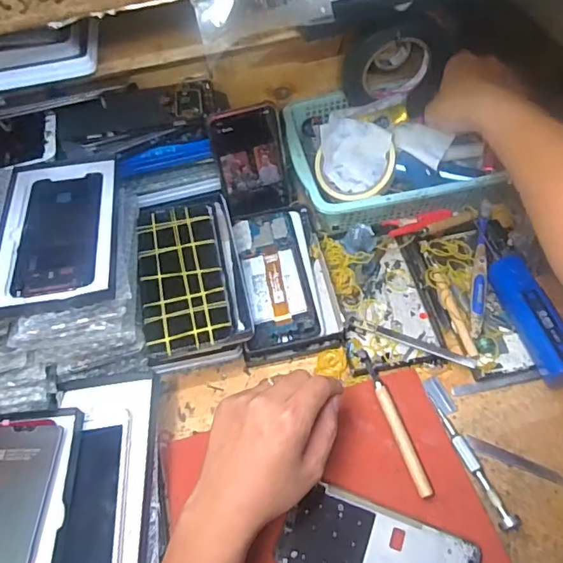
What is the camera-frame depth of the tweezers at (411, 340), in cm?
50.7
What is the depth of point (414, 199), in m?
0.569
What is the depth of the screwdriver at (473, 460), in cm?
44.0
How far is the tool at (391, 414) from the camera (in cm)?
46.0
